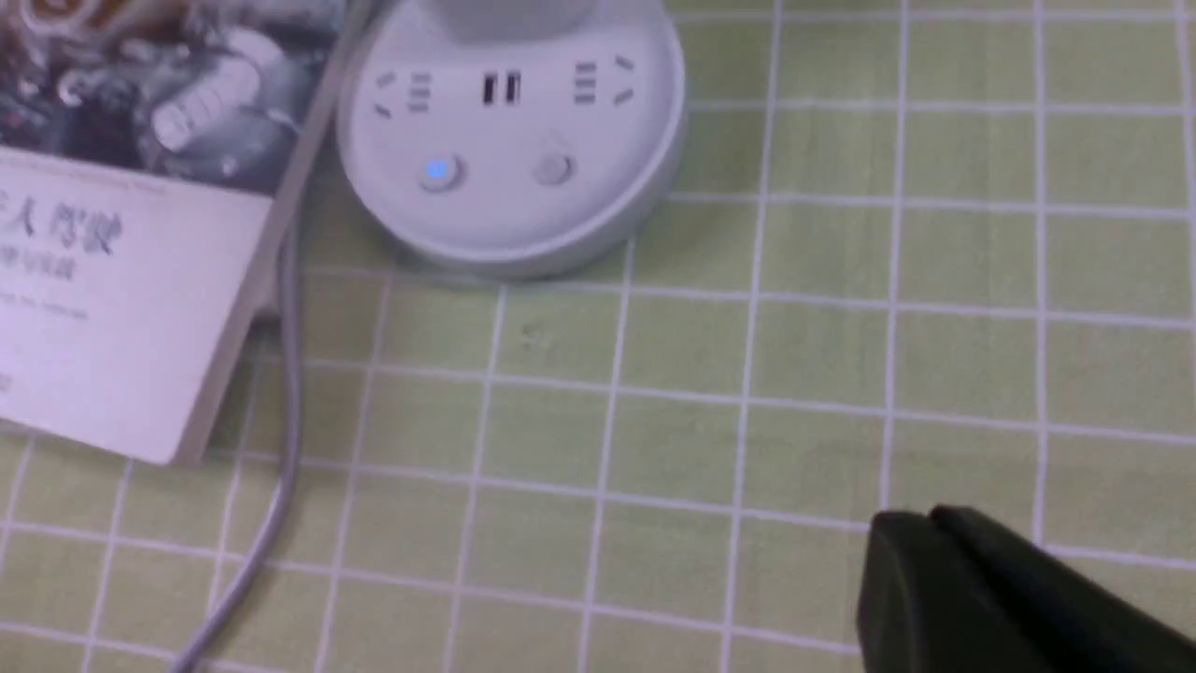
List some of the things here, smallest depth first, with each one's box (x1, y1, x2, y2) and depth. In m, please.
1. white round lamp base: [337, 0, 687, 279]; 0.306 m
2. white book: [0, 0, 373, 465]; 0.325 m

